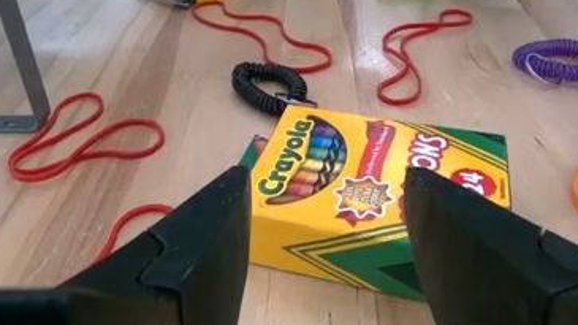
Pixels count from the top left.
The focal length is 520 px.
- Based on the photo, which is closer to the gripper's fingertips: the crayon box located at (334, 157) or the black coil located at (250, 73)?
= crayon box
- Which way across the photo must the crayon box located at (334, 157) be dragged so that it reaches the purple coil located at (531, 57)? Answer right or left.
= right
- Regarding the picture, is the crayon box located at (334, 157) down or up from the purple coil located at (531, 57)?
= down
- Relative to the crayon box located at (334, 157), is the purple coil located at (531, 57) farther from or closer to the camera?
= farther
